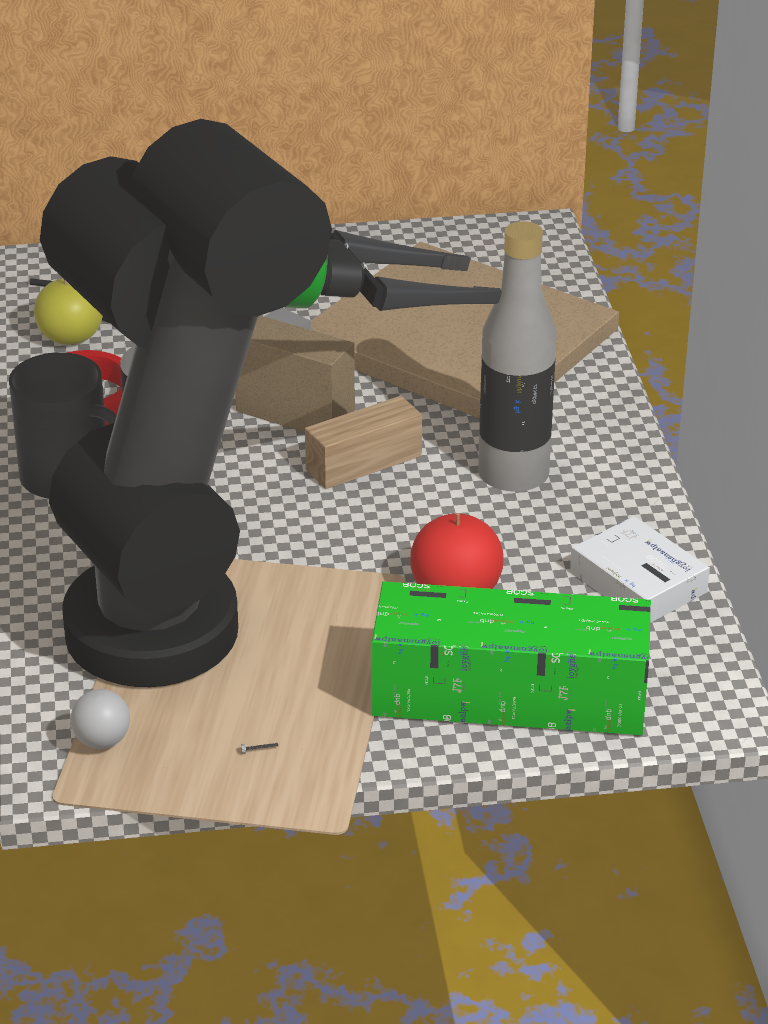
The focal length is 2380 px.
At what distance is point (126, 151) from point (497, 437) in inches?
21.20

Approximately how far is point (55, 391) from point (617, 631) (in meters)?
0.555

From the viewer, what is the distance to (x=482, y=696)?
1.727 meters

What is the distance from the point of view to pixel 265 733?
5.691 ft

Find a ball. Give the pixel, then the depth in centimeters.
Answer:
(100,719), 169.4 centimeters

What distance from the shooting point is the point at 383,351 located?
211.7 centimetres

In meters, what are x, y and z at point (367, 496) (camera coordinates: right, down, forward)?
(-0.014, -0.013, 1.974)

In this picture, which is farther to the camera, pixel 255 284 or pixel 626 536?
pixel 626 536

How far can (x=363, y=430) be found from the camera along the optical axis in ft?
6.479

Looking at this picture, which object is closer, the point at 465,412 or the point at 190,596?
the point at 190,596

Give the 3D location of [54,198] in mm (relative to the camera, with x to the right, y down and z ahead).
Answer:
(-235, -224, 1699)

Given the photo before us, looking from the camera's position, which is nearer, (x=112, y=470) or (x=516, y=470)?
(x=112, y=470)

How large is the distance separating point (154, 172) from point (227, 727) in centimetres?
40.6

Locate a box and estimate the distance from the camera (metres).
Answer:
(296, 375), 2.018 metres

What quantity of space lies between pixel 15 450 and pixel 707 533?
80.0cm

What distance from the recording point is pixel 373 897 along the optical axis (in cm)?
251.2

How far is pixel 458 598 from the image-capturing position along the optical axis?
1747 mm

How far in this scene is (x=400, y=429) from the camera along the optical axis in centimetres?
199.1

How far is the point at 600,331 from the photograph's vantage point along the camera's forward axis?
2.154 m
